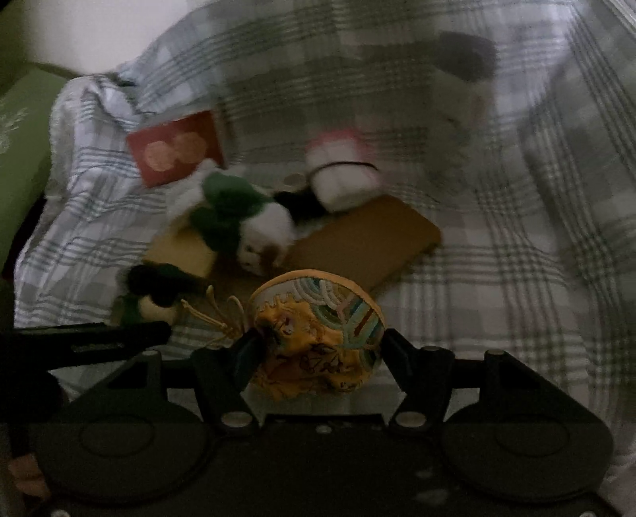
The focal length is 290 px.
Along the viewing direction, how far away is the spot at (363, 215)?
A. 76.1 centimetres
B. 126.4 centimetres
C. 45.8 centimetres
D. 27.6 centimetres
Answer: D.
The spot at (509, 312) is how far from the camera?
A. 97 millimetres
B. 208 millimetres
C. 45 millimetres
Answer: B.
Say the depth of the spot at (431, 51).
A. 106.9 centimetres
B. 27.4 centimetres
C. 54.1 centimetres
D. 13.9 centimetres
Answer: B.
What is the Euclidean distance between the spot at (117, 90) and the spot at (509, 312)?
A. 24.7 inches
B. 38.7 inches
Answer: A.
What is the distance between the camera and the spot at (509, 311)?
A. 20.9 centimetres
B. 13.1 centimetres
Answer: A.
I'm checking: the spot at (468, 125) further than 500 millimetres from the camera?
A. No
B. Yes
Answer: A.
